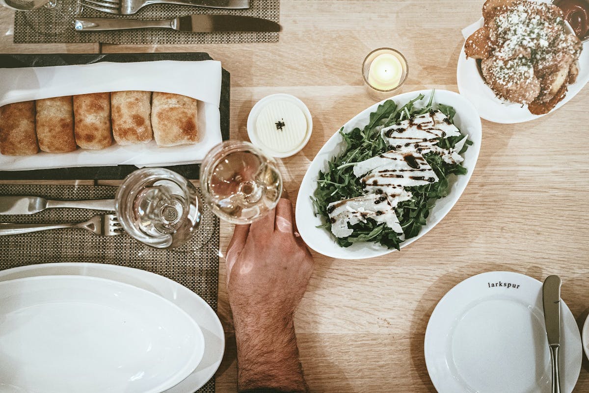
The direct distance between the white dinner plate located at (339, 144) and the bread roll located at (92, 120) works out to 27.1 centimeters.
Along the camera's viewing axis, the glass votive holder is 48.9 centimeters out.
In camera coordinates, the white dinner plate located at (339, 144) has a depth of 47.8 centimeters.
Measured from the camera, the dinner knife located at (182, 23) is 50.7 centimeters away.
From the viewpoint of this photo, the spot at (75, 127) is 49.5 centimeters away.
